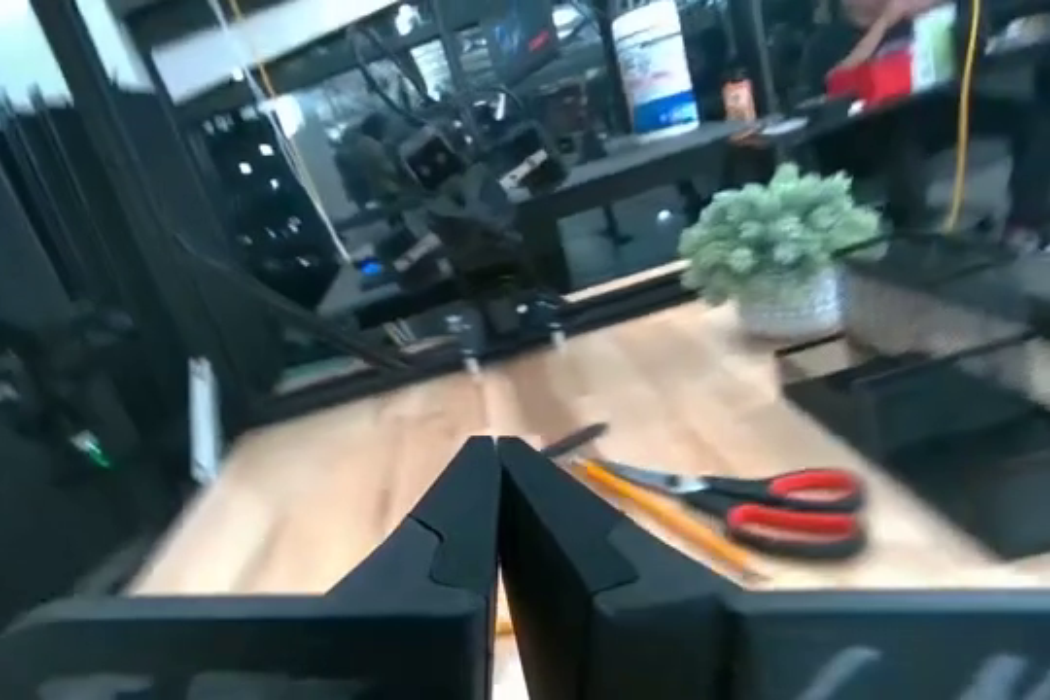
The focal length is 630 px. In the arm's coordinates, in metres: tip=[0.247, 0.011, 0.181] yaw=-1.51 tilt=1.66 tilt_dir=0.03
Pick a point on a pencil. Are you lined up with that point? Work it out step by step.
Pencil: pixel (667, 514)
Going straight down, the gripper lands: below the image
Gap right in the image ≈ 0.068 m
Gap up in the image ≈ 0.241 m
Image right, in the arm's axes = (cos(yaw), sin(yaw)) = (cos(-1.51), sin(-1.51)) = (0.061, -0.998)
Image up, in the arm's axes = (-sin(yaw), cos(yaw)) = (0.998, 0.061)
Move = gap right × image right + gap up × image up = 0.068 × (0.061, -0.998) + 0.241 × (0.998, 0.061) = (0.245, -0.053) m
Goal = tip + move = (0.247, 0.011) + (0.245, -0.053) = (0.492, -0.042) m
Distance to move = √(0.245² + (-0.053)²) = 0.251 m
Lined up (within 0.02 m)? 0.251 ≥ 0.02, so no
